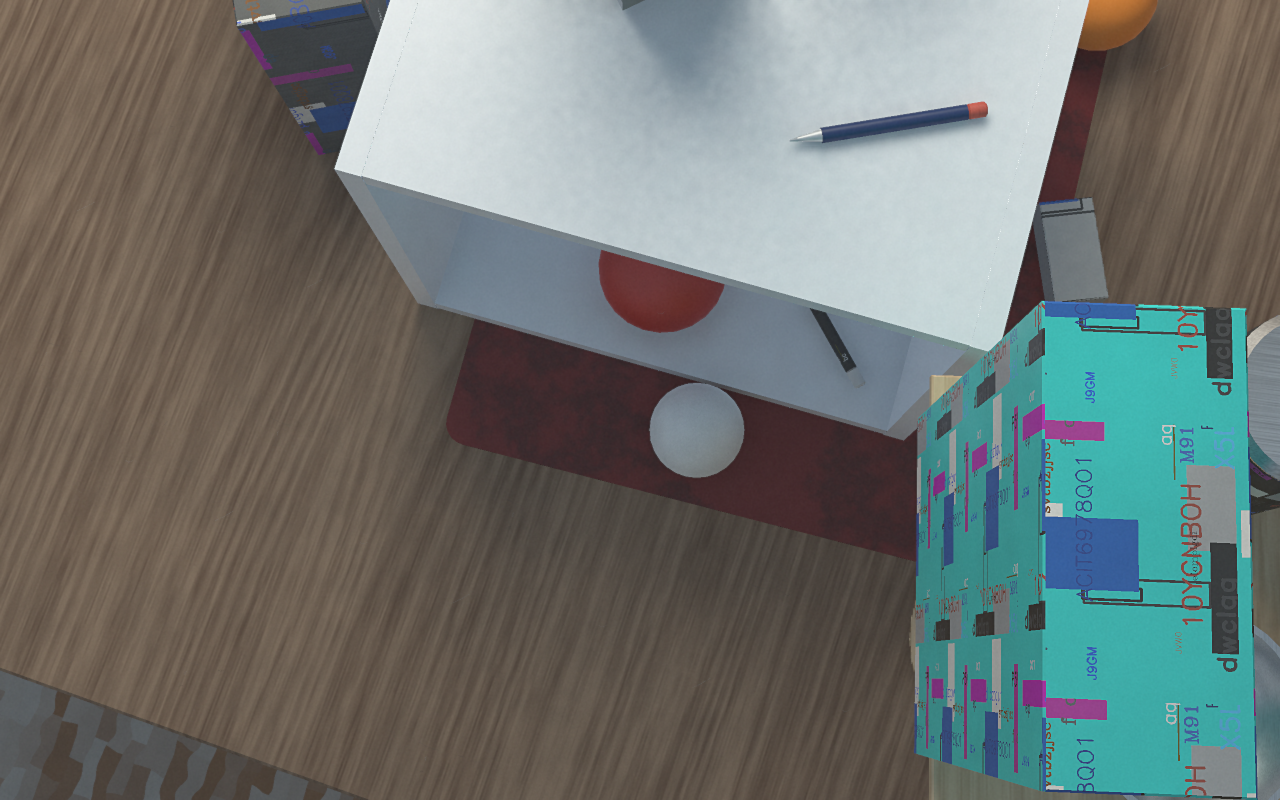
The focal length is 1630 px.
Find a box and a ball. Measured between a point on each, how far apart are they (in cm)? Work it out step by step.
Box: pixel (1069, 251), depth ~ 102.5 cm
Ball: pixel (696, 430), depth ~ 97.3 cm
Gap across the image ~ 26.1 cm
Depth gap = 102.5 - 97.3 = 5.2 cm
Total distance = sqrt(gap across the image**2 + depth gap**2) = sqrt(26.1**2 + 5.2**2) = 26.6 cm
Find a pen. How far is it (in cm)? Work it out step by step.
Pixel: (896, 123)
Edges: (790, 140), (987, 108)
Apparent size = sqrt((987 - 790)**2 + (140 - 108)**2) = 200 px
Actual size ~ 9.4 cm
Depth = focal length * actual size / apparent size = 1630 * 9.4 / 200 = 76.6 cm
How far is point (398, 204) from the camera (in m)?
0.859
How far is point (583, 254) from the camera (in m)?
1.037
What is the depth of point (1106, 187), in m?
1.058
